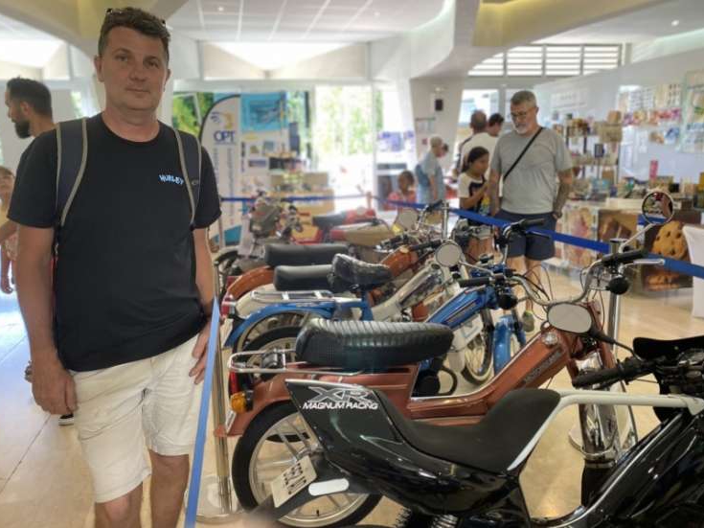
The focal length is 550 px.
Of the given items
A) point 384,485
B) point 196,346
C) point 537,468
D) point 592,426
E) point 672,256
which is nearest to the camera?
point 384,485

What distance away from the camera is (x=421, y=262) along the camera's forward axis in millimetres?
3346

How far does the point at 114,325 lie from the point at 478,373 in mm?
2256

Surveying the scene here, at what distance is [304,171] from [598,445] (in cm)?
798

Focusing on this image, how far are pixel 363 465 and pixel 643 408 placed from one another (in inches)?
86.5

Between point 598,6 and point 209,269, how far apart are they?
7.30 metres

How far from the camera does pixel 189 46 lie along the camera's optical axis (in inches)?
382

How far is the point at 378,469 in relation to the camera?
1192 mm

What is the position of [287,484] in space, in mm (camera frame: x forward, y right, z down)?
(1310, -152, 523)

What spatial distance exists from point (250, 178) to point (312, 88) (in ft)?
13.4

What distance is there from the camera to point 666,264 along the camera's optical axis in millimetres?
1923

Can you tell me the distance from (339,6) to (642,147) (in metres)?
4.59

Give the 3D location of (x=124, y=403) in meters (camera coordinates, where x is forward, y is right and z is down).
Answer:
(1.36, -0.56, 0.34)

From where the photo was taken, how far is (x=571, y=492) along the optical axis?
7.09 ft

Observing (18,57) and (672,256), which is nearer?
(672,256)

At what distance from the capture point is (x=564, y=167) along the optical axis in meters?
3.75

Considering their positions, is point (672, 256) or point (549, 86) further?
point (549, 86)

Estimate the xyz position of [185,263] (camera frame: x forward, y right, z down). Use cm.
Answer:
(141, -43, 0)

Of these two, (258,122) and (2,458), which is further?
(258,122)

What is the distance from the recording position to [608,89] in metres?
7.49

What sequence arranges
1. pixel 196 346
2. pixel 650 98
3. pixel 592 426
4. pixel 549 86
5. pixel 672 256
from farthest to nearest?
1. pixel 549 86
2. pixel 650 98
3. pixel 672 256
4. pixel 592 426
5. pixel 196 346

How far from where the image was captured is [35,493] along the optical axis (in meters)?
2.26

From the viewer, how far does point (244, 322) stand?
287 centimetres
